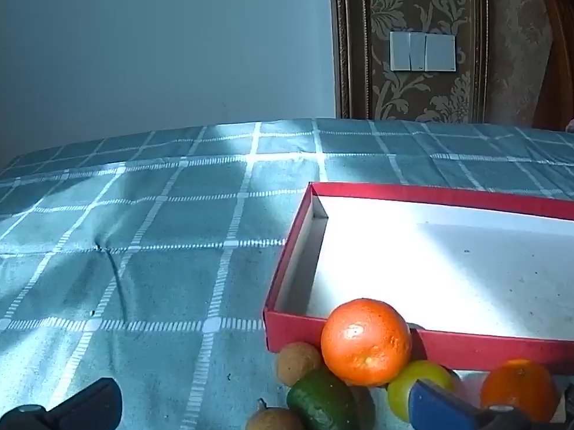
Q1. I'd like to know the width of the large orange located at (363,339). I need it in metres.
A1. 0.044

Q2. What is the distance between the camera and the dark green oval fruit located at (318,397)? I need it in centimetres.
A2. 20.6

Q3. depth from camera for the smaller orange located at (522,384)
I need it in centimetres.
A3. 18.4

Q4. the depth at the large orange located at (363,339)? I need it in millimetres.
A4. 199

